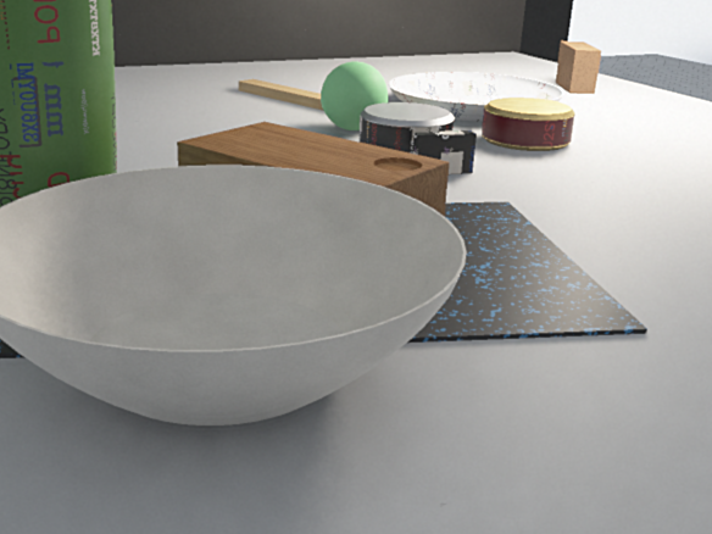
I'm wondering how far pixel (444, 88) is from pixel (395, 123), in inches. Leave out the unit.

13

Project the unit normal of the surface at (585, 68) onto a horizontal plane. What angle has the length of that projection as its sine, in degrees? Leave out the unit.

90

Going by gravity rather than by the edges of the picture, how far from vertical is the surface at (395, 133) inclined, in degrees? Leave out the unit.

0

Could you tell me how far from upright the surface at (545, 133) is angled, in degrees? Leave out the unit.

0

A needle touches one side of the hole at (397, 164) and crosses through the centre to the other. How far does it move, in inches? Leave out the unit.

1

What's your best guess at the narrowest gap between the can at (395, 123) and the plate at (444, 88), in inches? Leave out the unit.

3

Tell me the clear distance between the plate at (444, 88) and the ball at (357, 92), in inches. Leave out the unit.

2

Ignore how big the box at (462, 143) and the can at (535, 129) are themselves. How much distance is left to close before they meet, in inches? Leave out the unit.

3

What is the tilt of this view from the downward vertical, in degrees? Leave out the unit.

67

